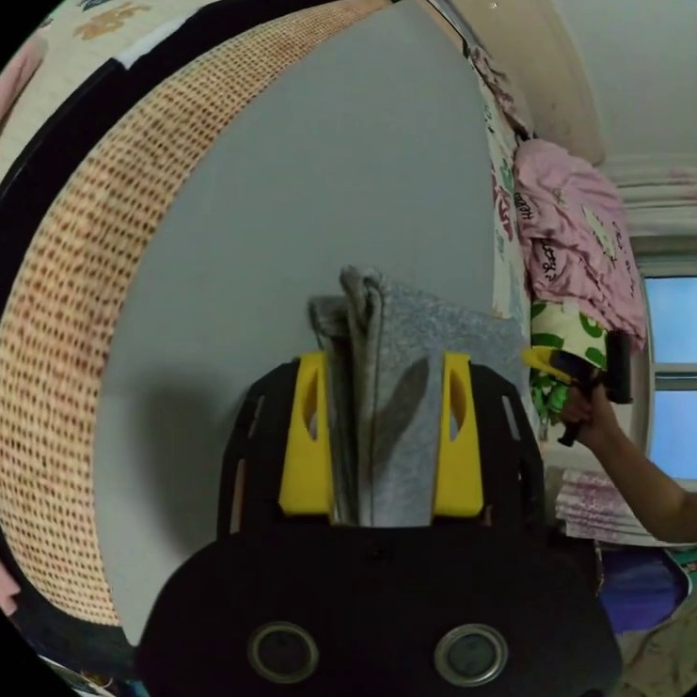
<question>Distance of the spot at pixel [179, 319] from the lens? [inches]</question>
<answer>~5.5 in</answer>
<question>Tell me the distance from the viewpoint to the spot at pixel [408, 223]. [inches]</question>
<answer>~11.1 in</answer>
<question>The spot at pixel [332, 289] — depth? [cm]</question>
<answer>~21.1 cm</answer>
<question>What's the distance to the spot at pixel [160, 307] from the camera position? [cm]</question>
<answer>~13.1 cm</answer>
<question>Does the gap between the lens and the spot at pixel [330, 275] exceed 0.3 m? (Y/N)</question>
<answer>N</answer>
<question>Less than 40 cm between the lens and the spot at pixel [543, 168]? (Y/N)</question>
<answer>N</answer>
